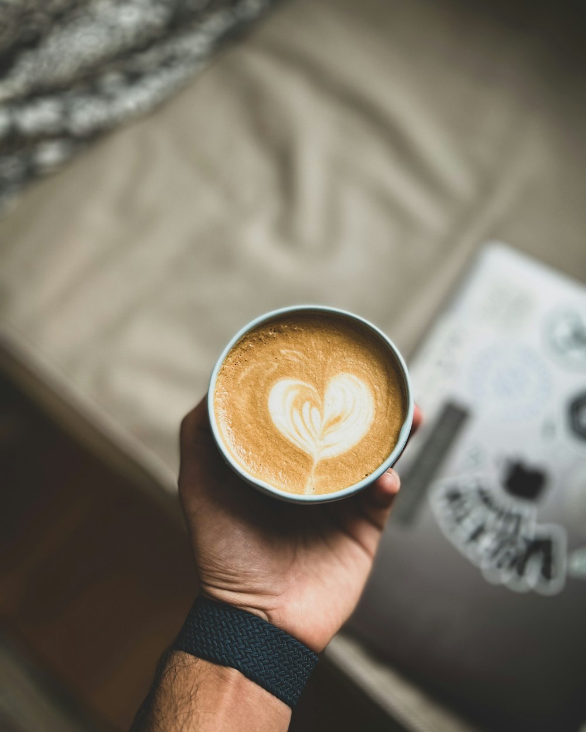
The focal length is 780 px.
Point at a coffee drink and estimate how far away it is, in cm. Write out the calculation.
Pixel: (310, 401)
Endpoints: (214, 411), (405, 392)
Apparent span = sqrt((405 - 214)**2 + (411 - 392)**2) = 192 px
Real span ~ 9.0 cm
Depth = focal length * real span / apparent span = 780 * 9.0 / 192 = 36.6 cm
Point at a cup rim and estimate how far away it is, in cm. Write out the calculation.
Pixel: (317, 496)
Endpoints: (222, 351), (390, 465)
Apparent span = sqrt((390 - 222)**2 + (465 - 351)**2) = 203 px
Real span ~ 9.0 cm
Depth = focal length * real span / apparent span = 780 * 9.0 / 203 = 34.6 cm
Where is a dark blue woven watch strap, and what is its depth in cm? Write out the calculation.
Pixel: (246, 647)
Endpoints: (187, 618), (307, 678)
Apparent span = sqrt((307 - 187)**2 + (678 - 618)**2) = 134 px
Real span ~ 6.2 cm
Depth = focal length * real span / apparent span = 780 * 6.2 / 134 = 36.1 cm
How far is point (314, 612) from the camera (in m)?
0.380
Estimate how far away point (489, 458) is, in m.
0.458
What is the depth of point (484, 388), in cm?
47.3
